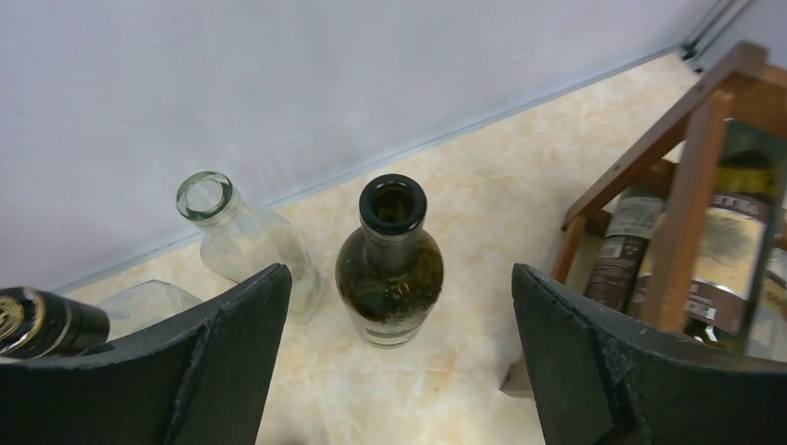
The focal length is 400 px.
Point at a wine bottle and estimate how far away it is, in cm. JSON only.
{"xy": [389, 260], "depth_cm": 20.7}
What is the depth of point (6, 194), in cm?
32.2
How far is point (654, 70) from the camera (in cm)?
59.3
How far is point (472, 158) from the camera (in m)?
0.522
